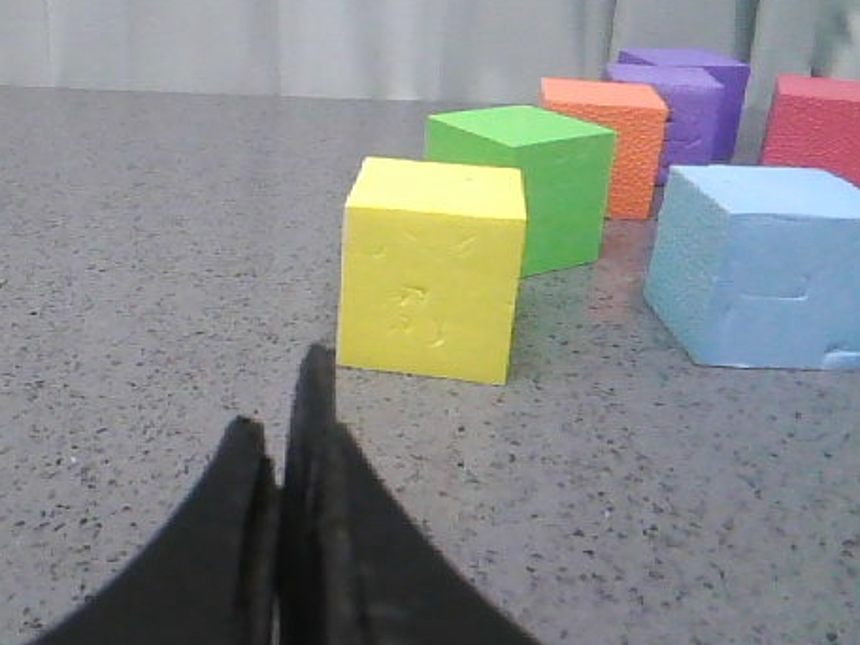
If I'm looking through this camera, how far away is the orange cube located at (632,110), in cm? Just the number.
46
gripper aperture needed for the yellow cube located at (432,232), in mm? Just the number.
59
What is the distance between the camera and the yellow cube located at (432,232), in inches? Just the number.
12
